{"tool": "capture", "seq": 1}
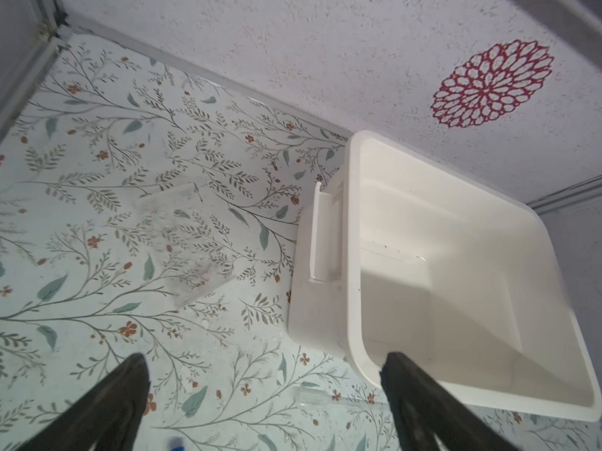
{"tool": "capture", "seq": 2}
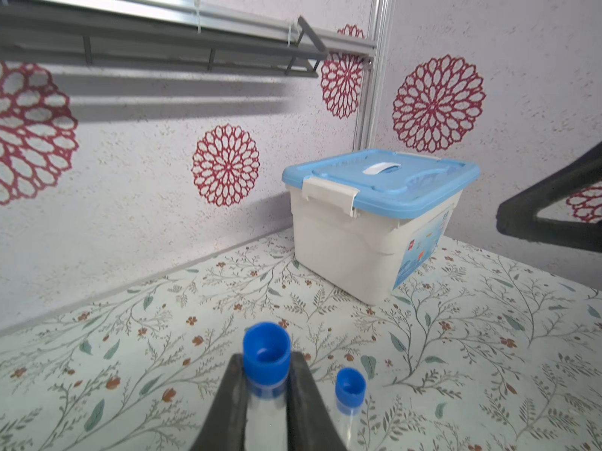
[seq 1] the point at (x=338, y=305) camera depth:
23 cm.
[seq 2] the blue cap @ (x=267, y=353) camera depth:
8 cm.
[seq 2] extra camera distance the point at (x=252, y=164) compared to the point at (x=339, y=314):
18 cm.
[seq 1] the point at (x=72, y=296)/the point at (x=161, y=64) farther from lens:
The point at (x=161, y=64).
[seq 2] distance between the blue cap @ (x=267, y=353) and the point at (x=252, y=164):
55 cm.
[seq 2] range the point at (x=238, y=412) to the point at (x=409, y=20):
85 cm.
